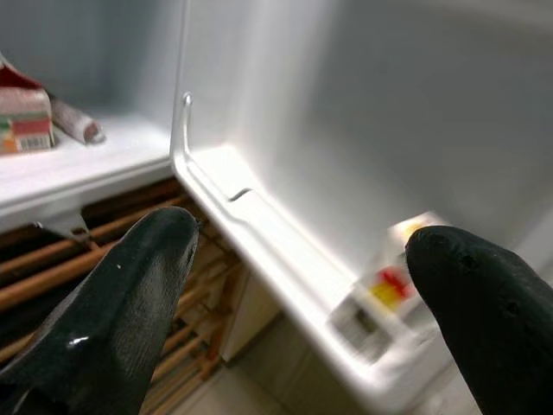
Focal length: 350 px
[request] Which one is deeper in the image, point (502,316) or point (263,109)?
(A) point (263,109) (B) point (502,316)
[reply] (A)
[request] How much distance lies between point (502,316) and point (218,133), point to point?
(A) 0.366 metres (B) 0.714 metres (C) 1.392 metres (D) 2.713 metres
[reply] (A)
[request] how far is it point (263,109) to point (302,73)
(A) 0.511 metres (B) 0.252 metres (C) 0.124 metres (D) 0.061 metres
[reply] (D)
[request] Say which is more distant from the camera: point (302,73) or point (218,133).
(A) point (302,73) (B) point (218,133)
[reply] (B)
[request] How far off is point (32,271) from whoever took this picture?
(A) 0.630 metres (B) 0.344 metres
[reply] (B)
